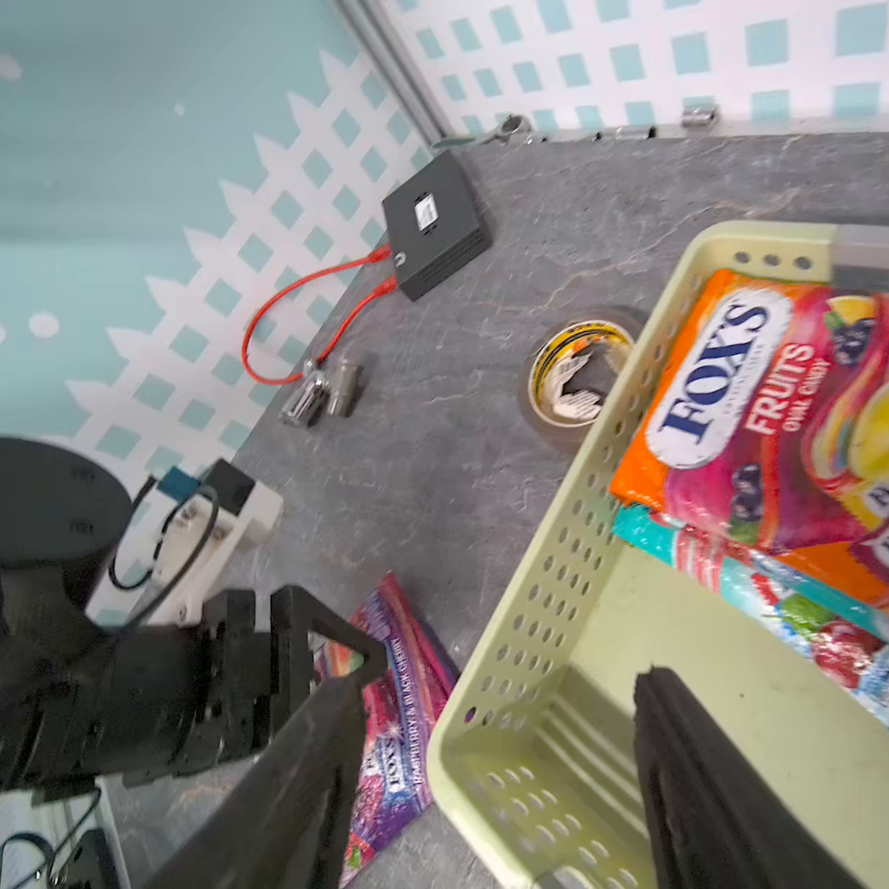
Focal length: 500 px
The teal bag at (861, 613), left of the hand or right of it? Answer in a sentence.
To grasp the teal bag at (861, 613), the jaws have to slide right.

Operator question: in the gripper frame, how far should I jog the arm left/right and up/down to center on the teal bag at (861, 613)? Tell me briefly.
Go 13.2 centimetres to the right and 4.9 centimetres down.

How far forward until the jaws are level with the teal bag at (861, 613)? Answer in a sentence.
Only counting the approach direction, the teal bag at (861, 613) is forward of the fingertip plane by 7.3 centimetres.

